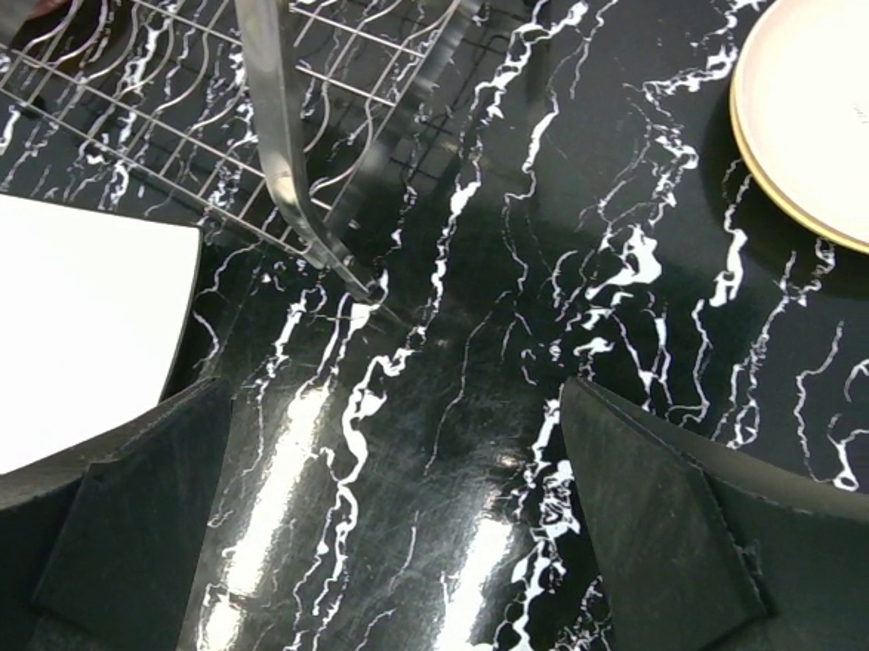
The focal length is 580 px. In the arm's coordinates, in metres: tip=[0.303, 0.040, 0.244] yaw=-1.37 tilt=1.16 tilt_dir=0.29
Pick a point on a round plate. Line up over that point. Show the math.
Round plate: pixel (801, 73)
Where the gripper would land: (478, 445)
Error right in the picture ≈ 0.214 m
Error up in the picture ≈ 0.220 m
Picture right, in the arm's axes = (cos(yaw), sin(yaw)) = (cos(-1.37), sin(-1.37)) = (0.199, -0.980)
Picture up, in the arm's axes = (-sin(yaw), cos(yaw)) = (0.980, 0.199)
Move = error right × picture right + error up × picture up = 0.214 × (0.199, -0.980) + 0.220 × (0.980, 0.199) = (0.258, -0.166) m
Goal = tip + move = (0.303, 0.040) + (0.258, -0.166) = (0.561, -0.126) m
Length of the move = √(0.258² + (-0.166)²) = 0.307 m
Already lined up (within 0.02 m)? 0.307 ≥ 0.02, so no
